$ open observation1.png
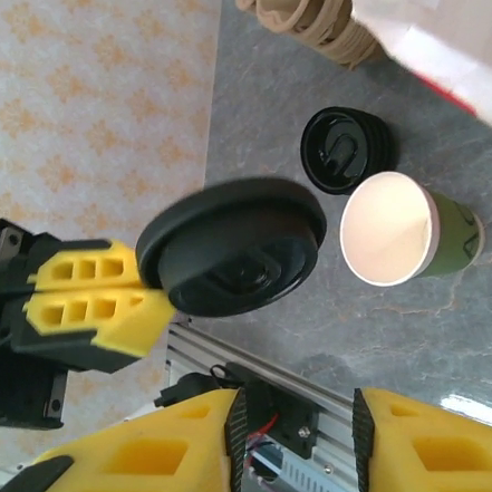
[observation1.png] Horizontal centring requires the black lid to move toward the left.
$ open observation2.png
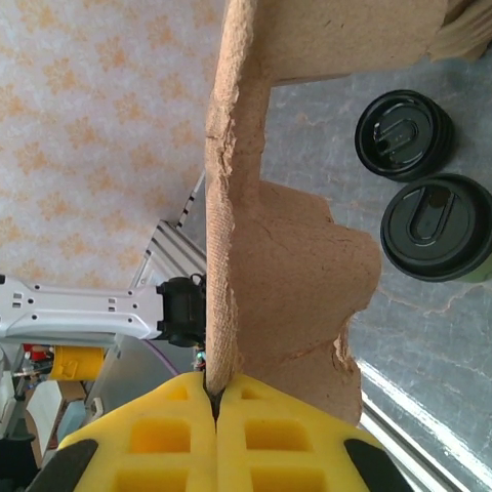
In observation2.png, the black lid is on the right.
